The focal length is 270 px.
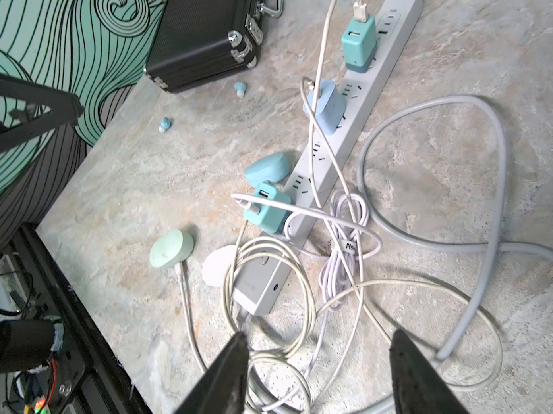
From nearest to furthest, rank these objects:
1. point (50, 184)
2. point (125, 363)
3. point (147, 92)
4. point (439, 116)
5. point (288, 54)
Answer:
point (439, 116)
point (125, 363)
point (288, 54)
point (147, 92)
point (50, 184)

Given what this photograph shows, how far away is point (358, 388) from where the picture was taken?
0.827 feet

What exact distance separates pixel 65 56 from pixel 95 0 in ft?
0.400

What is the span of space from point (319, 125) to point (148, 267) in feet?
1.036

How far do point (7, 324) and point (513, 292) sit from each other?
1.969ft

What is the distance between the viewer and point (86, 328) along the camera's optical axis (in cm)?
45.5

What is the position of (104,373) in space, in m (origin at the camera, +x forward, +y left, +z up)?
(0.404, 0.224, -0.205)

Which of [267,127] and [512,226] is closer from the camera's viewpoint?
[512,226]

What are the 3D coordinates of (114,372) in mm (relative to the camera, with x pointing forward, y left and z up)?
(407, 214, -206)

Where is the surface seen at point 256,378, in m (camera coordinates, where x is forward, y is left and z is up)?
(0.301, 0.019, -0.170)

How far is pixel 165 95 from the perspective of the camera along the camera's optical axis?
0.565 metres

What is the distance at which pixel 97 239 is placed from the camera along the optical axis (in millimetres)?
512

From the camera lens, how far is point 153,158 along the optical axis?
0.511 metres

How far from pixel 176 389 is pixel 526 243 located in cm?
40.0

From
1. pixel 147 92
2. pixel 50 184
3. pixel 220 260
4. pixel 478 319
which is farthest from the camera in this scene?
pixel 50 184

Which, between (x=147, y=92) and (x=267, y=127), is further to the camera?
(x=147, y=92)

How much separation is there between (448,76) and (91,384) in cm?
59.5

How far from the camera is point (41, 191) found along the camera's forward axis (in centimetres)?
65.2

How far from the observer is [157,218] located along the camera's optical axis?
45.4 cm

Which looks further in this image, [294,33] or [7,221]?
[7,221]

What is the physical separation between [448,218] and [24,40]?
0.754m

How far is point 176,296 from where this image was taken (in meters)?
0.387

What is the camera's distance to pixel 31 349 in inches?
16.67
